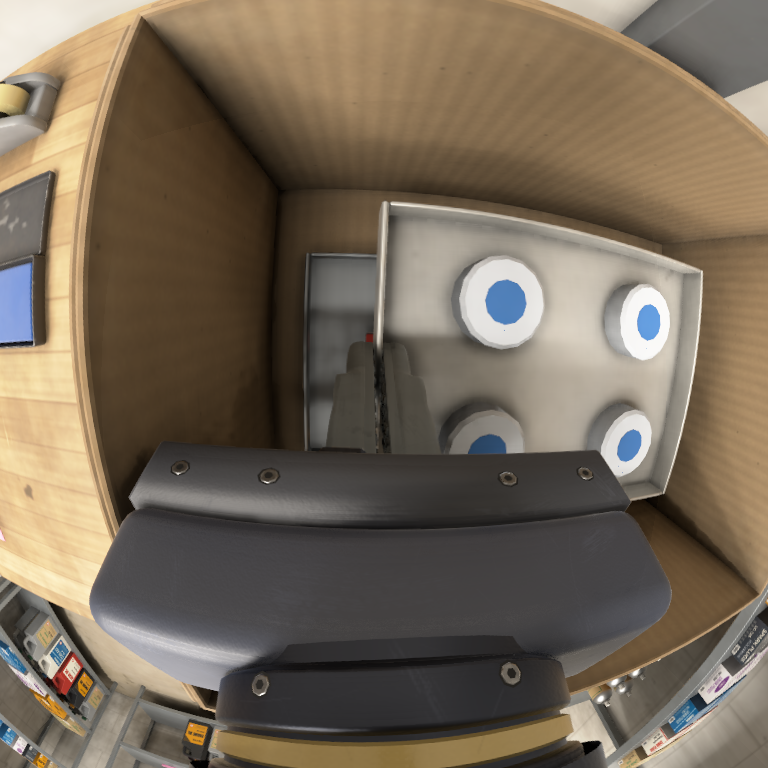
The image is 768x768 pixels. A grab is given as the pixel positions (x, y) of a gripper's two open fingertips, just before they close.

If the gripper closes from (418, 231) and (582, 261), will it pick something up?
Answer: No

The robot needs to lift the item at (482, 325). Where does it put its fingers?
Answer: [[486, 245], [501, 356]]

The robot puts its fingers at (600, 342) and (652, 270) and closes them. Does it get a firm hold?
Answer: No

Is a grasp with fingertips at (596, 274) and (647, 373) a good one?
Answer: Yes

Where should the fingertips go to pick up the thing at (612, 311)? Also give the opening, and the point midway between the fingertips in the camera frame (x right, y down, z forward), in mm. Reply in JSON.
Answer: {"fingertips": [[574, 331], [674, 299]], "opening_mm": 85, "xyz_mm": [139, -40, 167]}

